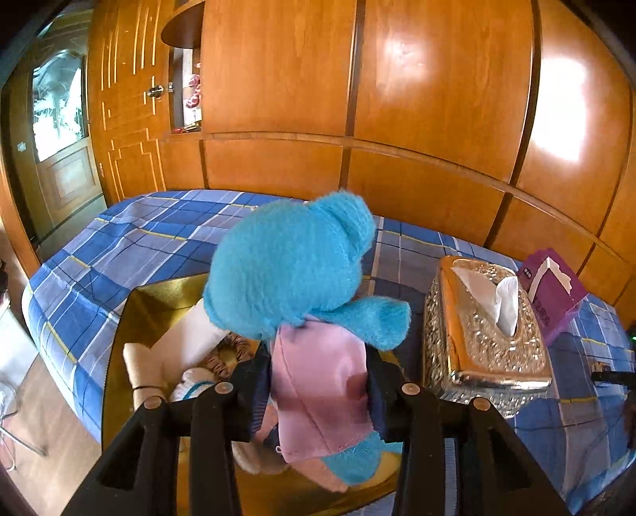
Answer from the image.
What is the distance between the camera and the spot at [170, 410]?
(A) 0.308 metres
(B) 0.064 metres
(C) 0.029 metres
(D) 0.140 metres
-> B
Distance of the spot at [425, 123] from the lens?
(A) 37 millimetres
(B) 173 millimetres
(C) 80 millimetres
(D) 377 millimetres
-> D
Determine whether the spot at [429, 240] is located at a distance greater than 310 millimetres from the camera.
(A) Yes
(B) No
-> A
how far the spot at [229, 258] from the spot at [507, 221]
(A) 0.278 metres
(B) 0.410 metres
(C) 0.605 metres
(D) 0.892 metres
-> C
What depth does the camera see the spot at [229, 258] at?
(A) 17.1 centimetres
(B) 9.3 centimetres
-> B
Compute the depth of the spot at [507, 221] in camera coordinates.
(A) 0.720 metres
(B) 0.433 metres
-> B
